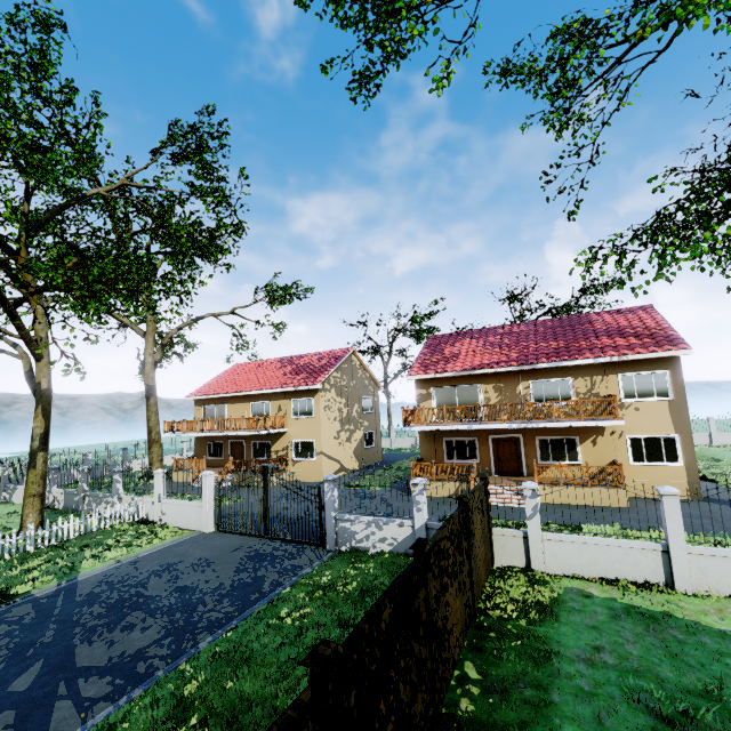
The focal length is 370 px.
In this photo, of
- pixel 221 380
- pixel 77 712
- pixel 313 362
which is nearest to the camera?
pixel 77 712

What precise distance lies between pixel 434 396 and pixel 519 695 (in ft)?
55.2

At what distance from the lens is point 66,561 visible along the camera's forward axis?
13.1 metres

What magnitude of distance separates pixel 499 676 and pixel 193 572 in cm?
955

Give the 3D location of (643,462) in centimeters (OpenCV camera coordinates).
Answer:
(1320, 458, 1734)

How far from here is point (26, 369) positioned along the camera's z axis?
56.4 feet

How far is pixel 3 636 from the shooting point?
870 cm

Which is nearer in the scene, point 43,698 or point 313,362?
point 43,698

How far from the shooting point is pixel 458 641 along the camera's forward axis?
6.86 m

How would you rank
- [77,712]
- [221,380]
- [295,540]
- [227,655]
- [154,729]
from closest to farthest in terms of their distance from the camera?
[154,729] → [77,712] → [227,655] → [295,540] → [221,380]

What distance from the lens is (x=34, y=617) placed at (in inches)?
374

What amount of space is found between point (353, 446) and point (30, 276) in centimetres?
2196

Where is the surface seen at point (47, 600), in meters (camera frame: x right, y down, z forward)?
(-9.06, 6.68, 10.41)

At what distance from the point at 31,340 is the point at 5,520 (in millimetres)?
10341

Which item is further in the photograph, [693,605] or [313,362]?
[313,362]

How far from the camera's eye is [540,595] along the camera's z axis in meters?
8.70

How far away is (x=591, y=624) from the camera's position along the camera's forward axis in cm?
754

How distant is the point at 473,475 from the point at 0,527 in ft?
76.2

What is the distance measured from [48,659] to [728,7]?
75.2ft

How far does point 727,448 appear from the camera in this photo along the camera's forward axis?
28.6 metres

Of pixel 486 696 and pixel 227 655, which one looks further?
pixel 227 655

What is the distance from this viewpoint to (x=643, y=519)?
14.3m

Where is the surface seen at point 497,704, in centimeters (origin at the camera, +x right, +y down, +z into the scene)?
(205, 527, 569)
